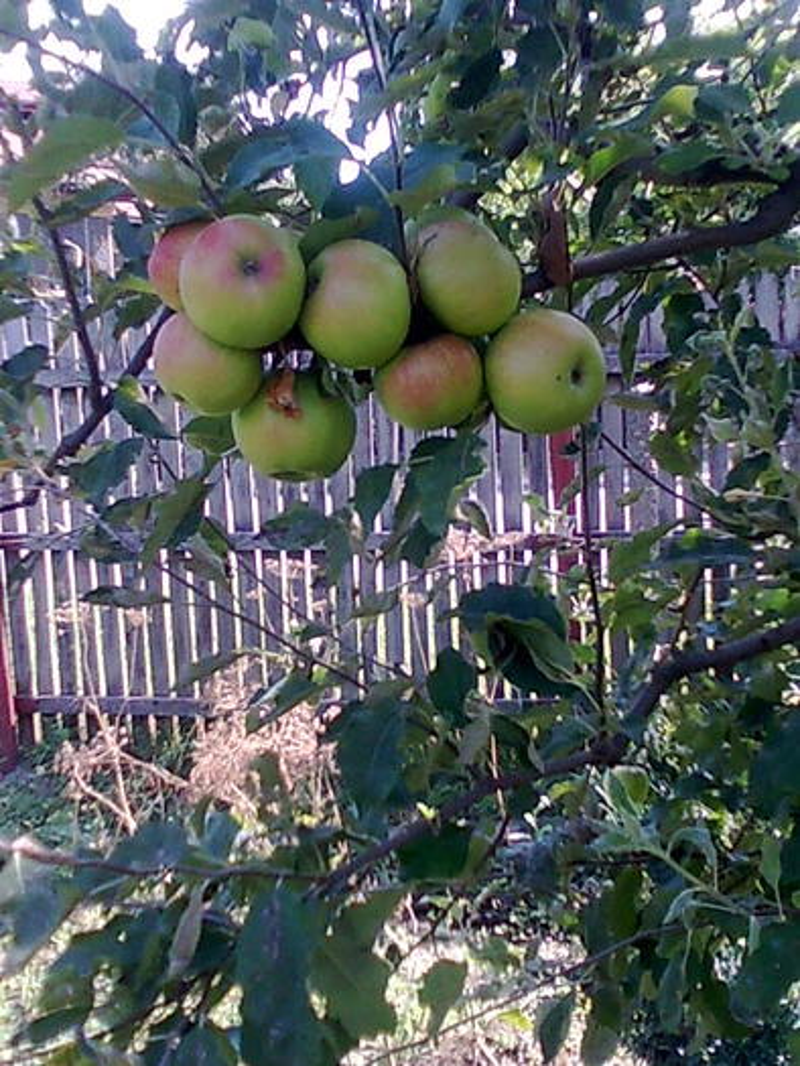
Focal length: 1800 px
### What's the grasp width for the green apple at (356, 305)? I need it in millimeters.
~72 millimeters

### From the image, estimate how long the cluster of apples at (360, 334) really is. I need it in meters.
~0.247 meters

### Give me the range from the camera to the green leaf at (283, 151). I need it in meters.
~0.969 meters

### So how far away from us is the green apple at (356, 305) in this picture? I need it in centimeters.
~97.6 centimeters

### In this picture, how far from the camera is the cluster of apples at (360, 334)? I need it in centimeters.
~99.5 centimeters

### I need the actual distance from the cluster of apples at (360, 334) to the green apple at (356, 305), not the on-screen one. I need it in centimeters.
~2.4 centimeters

